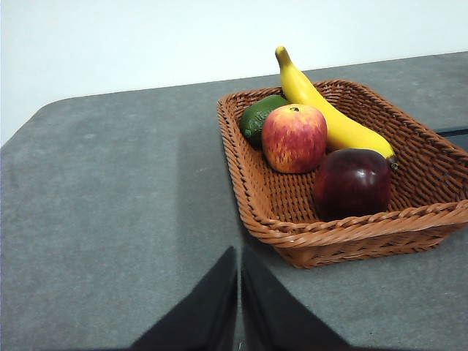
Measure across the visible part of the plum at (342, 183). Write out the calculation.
Physical size ≈ 6.3 cm
Endpoints: (313, 188), (391, 176)
Size in pixels = sqrt((391 - 313)^2 + (188 - 176)^2) = 79 px
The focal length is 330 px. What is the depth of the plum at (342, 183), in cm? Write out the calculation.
Distance = focal length * physical size / size in pixels = 330 * 6.3 / 79 = 26.3 cm
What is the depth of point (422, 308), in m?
0.23
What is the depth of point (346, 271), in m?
0.26
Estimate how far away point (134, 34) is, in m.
0.63
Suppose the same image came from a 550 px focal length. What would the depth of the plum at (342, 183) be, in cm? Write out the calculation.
Distance = focal length * physical size / size in pixels = 550 * 6.3 / 79 = 43.9 cm
